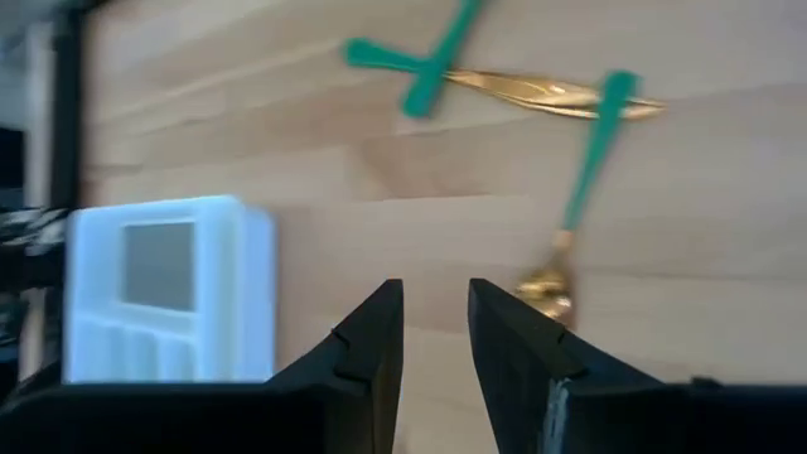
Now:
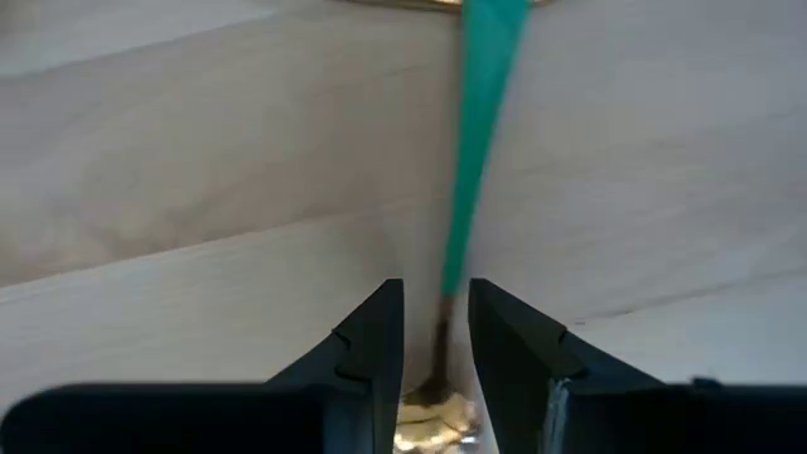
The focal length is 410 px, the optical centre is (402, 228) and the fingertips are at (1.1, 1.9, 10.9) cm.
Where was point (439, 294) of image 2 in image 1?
[561, 229]
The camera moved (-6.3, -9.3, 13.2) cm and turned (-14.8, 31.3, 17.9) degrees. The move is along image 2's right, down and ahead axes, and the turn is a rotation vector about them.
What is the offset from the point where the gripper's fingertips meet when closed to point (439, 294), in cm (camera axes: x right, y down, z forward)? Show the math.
Match in image 1: (561, 229)
Lens distortion: small
Without the rotation = (561, 229) rotated by (14.8, -31.3, -17.9) degrees = (308, 109)
Disparity in y = 109 - 294 = -185 px
Pixels from centre = 109 - 228 = -119 px
Depth = (focal length · move down - pixels from centre · move ahead) / disparity = (410 · (-9.3) - (-119) · 13.2) / (-185) = (-3813 - (-1570.8)) / (-185) = -2242.2 / (-185) = 12.1 cm
Right of the camera = (x - centre x) · depth / focal length = (439 - 402) · 12.1 / 410 = 1.1 cm
Down from the camera = (y - centre y) · depth / focal length = (294 - 228) · 12.1 / 410 = 1.9 cm
Offset = (right, down, depth) - fingertips = (1.1, 1.9, 12.1) - (1.1, 1.9, 10.9) = (0.0, 0.0, 1.2) cm
Is that point where the fingertips would close? maybe
